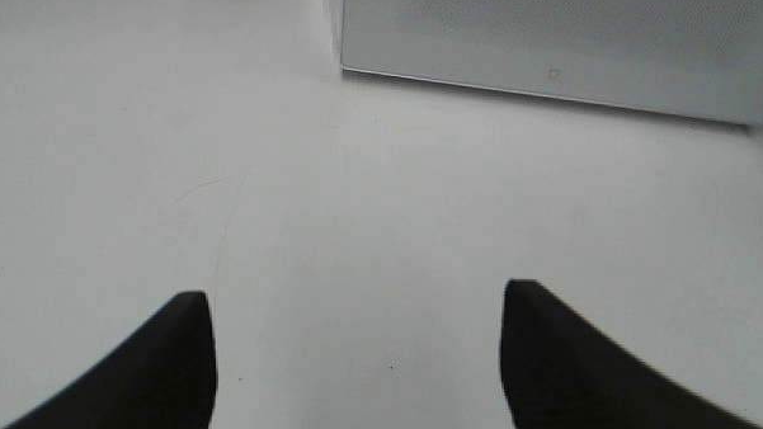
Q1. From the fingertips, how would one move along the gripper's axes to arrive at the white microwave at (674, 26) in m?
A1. I'd say 0.221 m to the right, 0.023 m up and 0.339 m forward.

